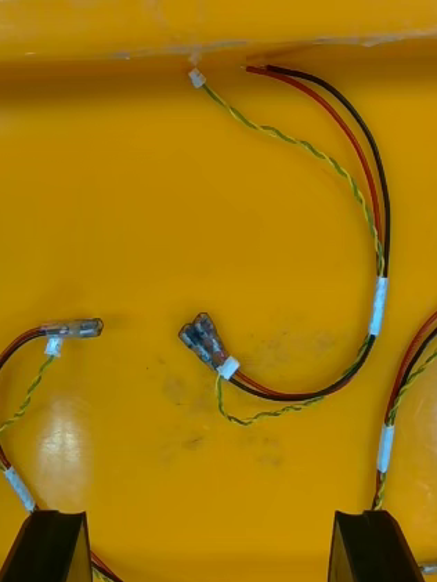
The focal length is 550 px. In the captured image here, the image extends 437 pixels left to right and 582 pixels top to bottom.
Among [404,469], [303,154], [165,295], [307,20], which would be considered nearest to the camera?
[307,20]

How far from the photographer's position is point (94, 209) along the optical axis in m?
0.20

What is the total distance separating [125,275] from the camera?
0.705 ft

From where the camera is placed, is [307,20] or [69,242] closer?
[307,20]

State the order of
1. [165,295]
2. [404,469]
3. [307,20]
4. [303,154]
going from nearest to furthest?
[307,20] → [303,154] → [165,295] → [404,469]

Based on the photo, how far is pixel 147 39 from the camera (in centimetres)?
12.4

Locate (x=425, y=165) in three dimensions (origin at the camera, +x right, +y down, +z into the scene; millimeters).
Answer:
(75, -46, 197)

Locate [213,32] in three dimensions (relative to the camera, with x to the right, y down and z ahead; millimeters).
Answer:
(-1, -60, 123)

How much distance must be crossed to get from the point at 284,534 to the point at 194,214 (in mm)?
162

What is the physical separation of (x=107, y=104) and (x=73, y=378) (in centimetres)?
11.4

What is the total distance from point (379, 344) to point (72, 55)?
16.1 centimetres

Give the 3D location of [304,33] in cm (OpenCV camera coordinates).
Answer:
(2.0, -5.9, 12.3)

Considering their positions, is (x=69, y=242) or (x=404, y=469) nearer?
(x=69, y=242)

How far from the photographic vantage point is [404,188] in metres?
0.20

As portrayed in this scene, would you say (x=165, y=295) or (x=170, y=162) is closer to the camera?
(x=170, y=162)

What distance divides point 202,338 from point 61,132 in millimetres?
95

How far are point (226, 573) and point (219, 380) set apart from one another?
0.365 ft

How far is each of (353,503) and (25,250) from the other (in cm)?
18.5

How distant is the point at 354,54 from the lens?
17.7 cm

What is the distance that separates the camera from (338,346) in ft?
0.74

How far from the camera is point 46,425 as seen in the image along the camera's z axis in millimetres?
243

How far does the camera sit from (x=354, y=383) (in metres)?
0.23

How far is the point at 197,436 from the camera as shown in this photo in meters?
0.24
